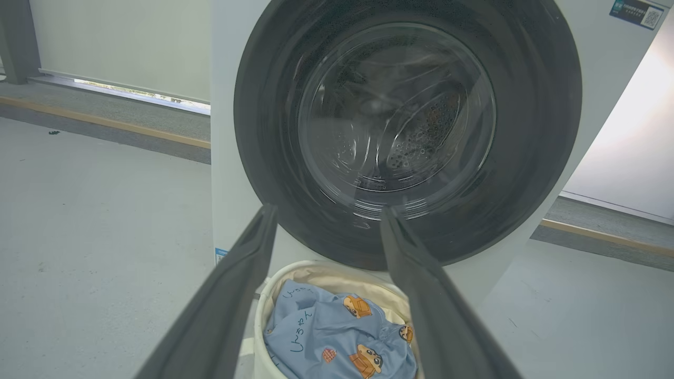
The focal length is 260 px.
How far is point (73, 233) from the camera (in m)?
0.717
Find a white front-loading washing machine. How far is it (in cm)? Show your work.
Location: (417, 106)
Edge pixels: (211, 152), (585, 152)
Span in the image = 585 - 211 = 374 px
Real span ≈ 61.1 cm
Depth = focal length * real span / span in the image = 260 * 61.1 / 374 = 42.5 cm
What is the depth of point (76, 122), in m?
1.214
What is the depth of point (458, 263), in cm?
51.0
